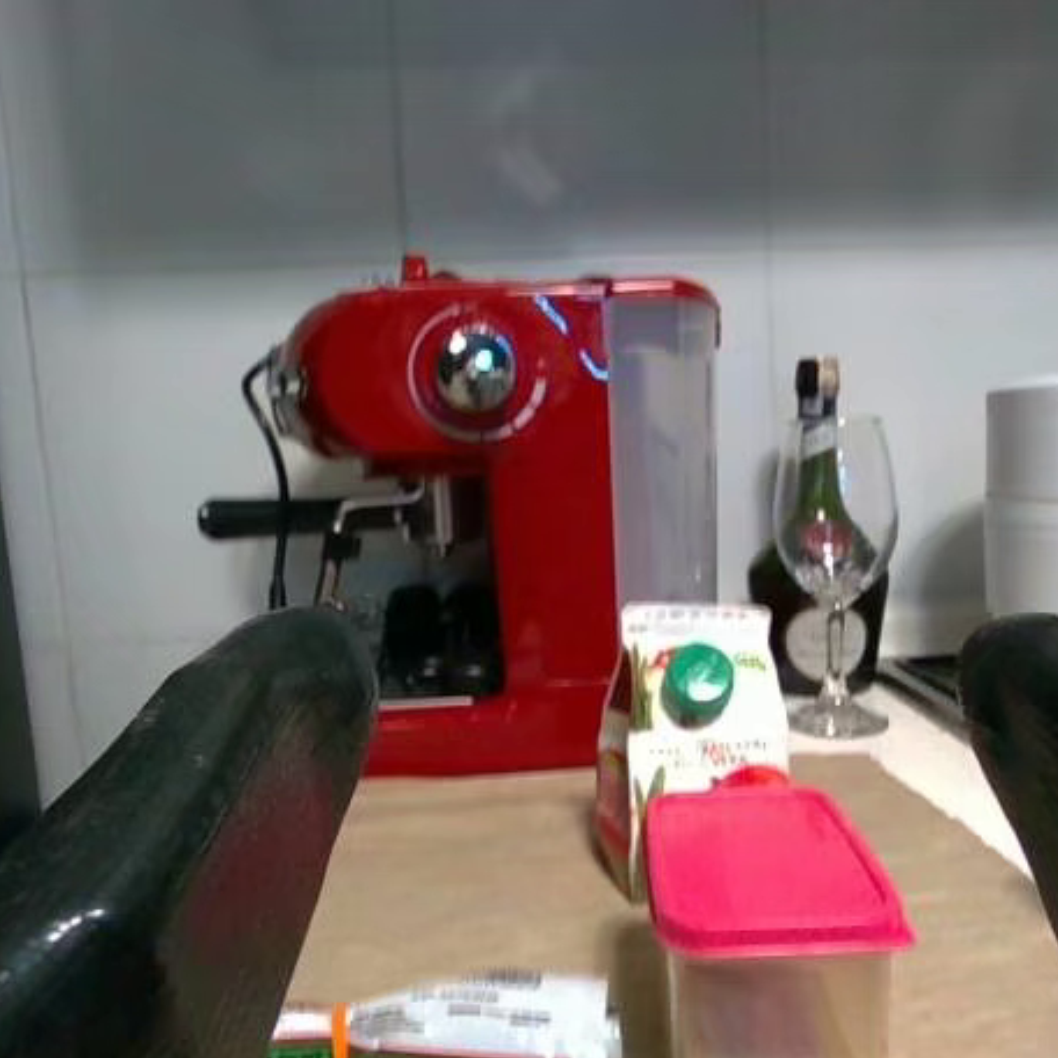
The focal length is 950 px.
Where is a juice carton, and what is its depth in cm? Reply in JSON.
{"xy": [692, 734], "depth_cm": 37.5}
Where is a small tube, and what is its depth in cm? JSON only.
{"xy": [444, 1040], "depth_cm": 24.6}
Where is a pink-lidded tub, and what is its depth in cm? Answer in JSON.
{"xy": [773, 964], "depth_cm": 22.6}
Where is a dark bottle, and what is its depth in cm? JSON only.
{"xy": [810, 499], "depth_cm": 63.3}
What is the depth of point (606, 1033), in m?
0.253
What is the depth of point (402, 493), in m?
0.555
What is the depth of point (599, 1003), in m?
0.256
